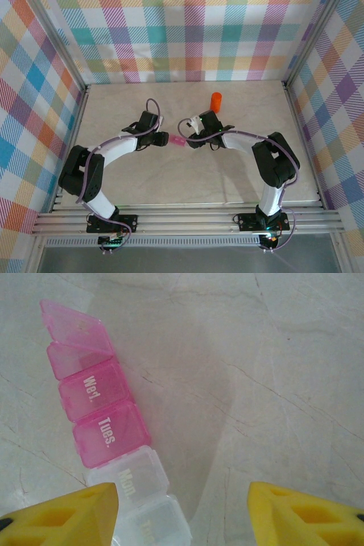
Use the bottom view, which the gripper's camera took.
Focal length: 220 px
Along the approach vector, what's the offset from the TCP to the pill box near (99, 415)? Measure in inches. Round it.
approximately 2 in

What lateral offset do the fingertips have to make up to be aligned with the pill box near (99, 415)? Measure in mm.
48 mm left

